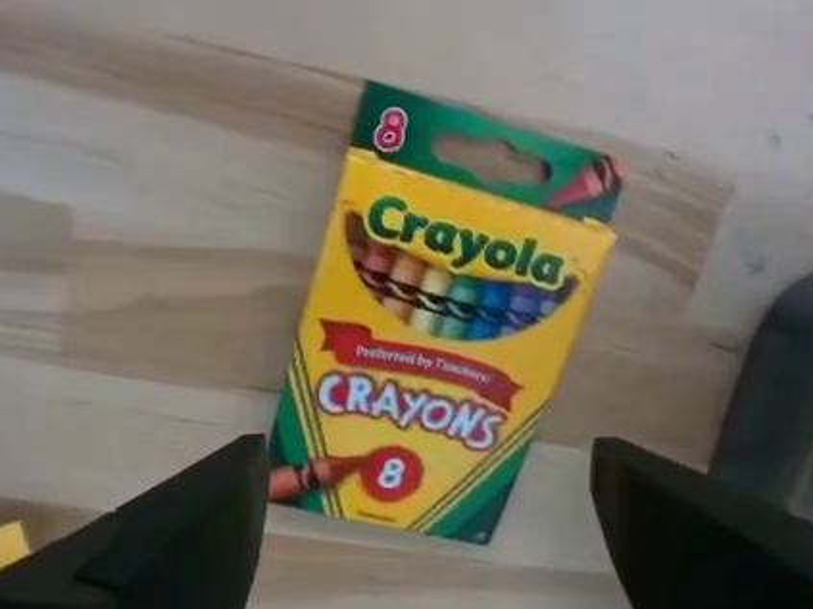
remaining gripper advance to the green-and-yellow crayon box located at 460,260 (inches): 3
the green-and-yellow crayon box located at 460,260 lateral side relative to the gripper: right
